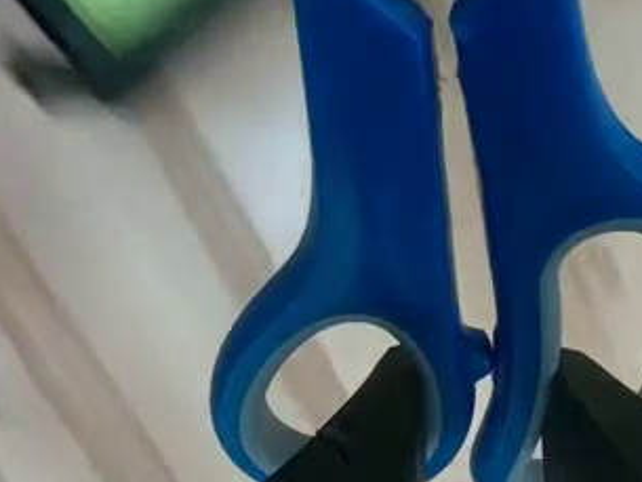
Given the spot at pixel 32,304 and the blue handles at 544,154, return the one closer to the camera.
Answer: the blue handles at 544,154
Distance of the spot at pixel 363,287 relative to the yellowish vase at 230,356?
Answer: not found
